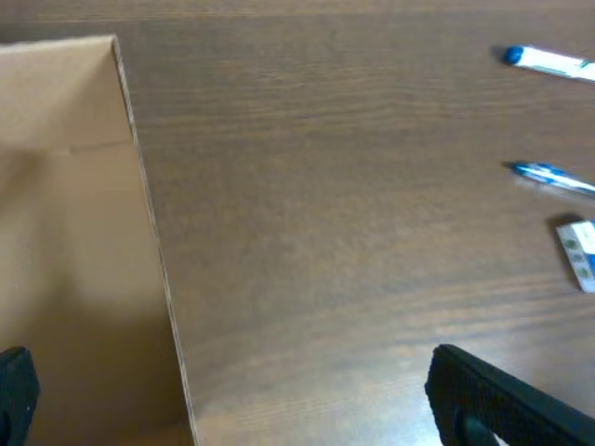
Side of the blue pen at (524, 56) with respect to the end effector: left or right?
Should be right.

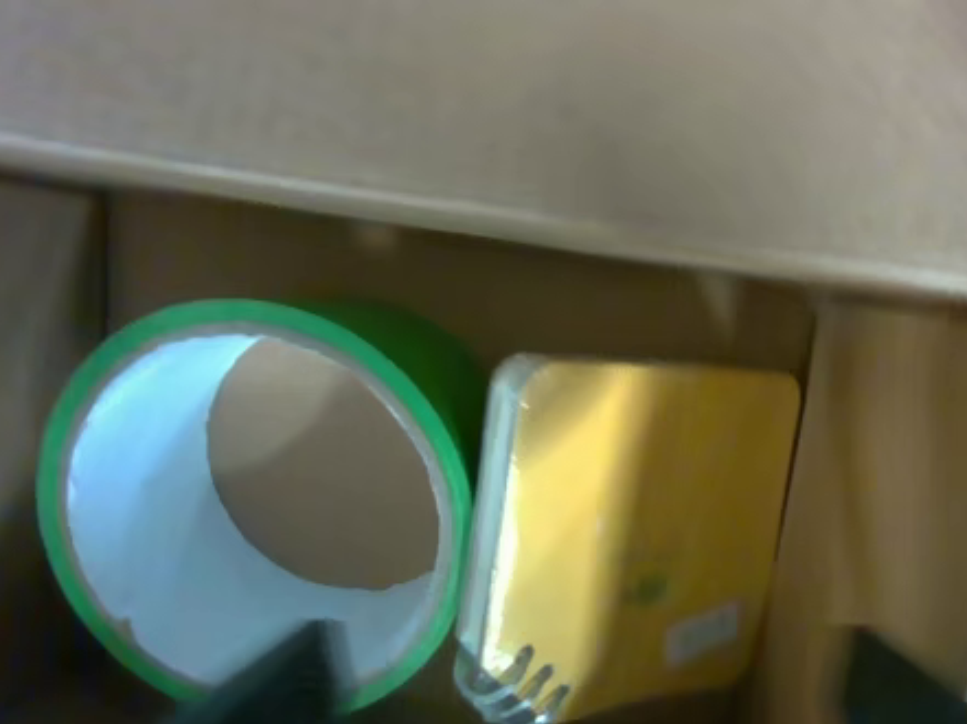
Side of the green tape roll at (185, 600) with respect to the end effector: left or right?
Should be left.

